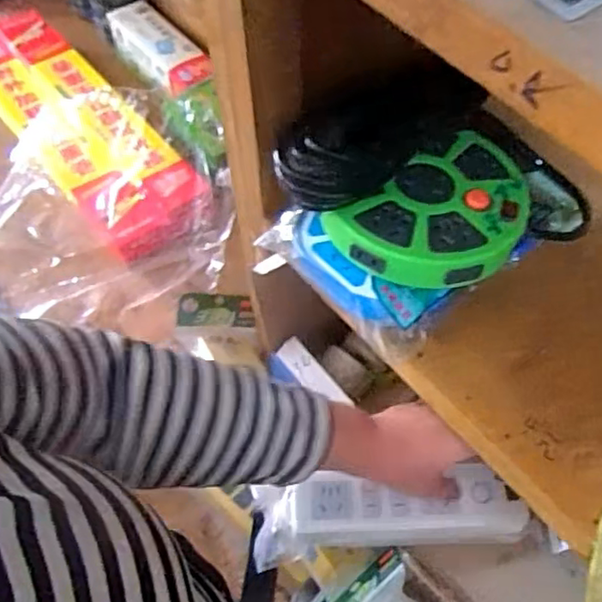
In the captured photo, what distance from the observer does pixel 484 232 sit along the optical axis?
46.7 centimetres

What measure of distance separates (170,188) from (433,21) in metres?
0.643

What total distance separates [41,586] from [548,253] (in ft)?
1.467

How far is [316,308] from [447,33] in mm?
438

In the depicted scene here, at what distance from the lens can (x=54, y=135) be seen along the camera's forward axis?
924mm

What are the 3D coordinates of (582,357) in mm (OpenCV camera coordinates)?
(220, 44, 475)

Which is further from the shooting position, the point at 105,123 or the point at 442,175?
the point at 105,123

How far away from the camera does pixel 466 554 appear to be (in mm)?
534

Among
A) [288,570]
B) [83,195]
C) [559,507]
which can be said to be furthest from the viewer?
[83,195]

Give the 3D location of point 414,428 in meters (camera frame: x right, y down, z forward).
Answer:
(0.089, 0.099, 0.481)

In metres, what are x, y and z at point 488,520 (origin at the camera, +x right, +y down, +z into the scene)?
(0.161, 0.188, 0.519)

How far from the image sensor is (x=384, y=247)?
45.7cm

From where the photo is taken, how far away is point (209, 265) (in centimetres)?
81.6

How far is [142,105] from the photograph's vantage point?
0.866 meters

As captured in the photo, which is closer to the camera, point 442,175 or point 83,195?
point 442,175

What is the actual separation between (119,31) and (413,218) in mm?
779

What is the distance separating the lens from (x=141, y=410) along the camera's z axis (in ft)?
1.346

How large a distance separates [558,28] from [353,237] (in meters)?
0.234

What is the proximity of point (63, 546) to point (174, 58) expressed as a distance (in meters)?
0.889

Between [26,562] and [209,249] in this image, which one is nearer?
[26,562]

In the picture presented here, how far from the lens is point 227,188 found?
0.850 metres

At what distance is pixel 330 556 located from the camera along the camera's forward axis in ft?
1.898

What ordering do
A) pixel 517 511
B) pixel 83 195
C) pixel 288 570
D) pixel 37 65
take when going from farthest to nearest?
pixel 37 65, pixel 83 195, pixel 288 570, pixel 517 511
